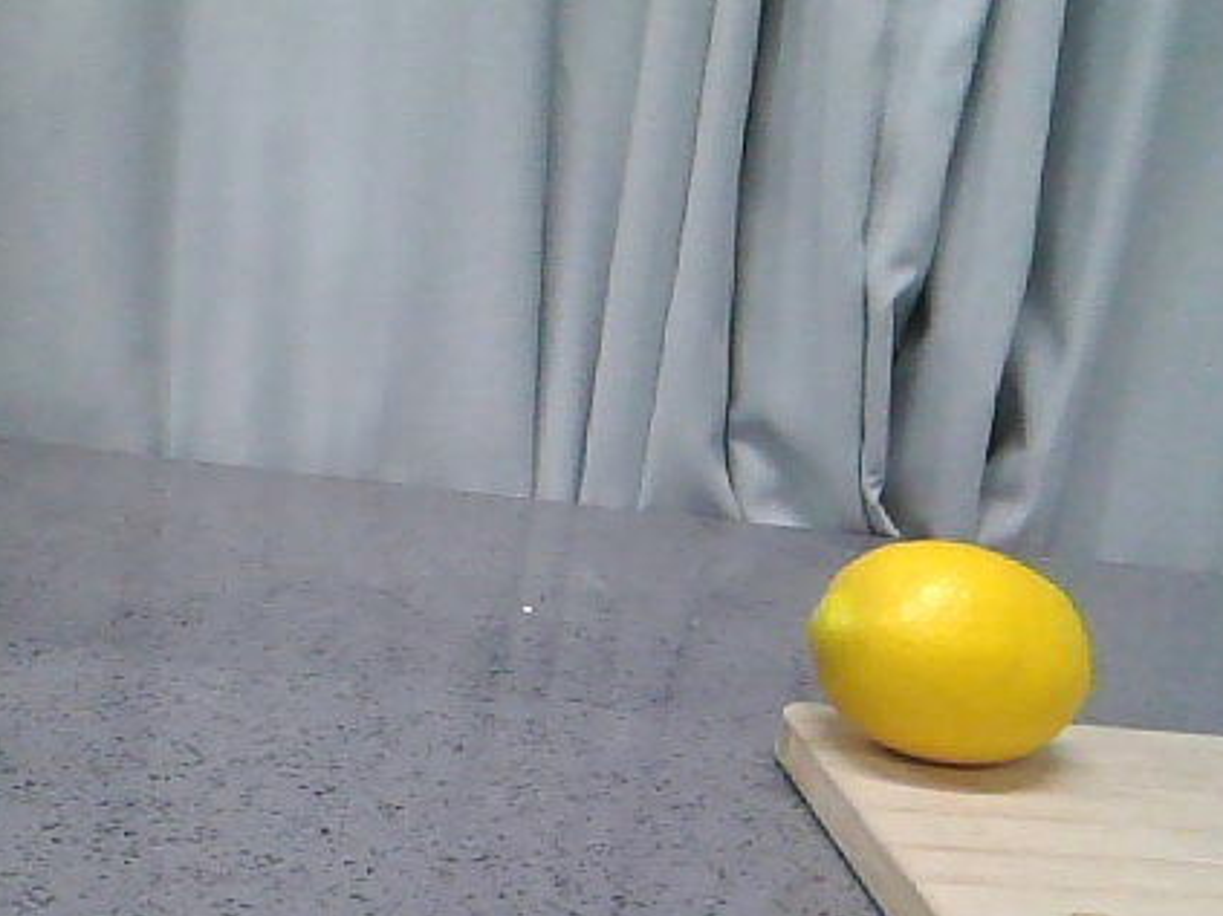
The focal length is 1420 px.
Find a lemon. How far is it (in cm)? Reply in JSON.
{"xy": [949, 645], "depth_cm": 38.8}
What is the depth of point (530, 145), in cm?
72.0
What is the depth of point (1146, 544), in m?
0.830
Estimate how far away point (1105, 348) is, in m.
0.776
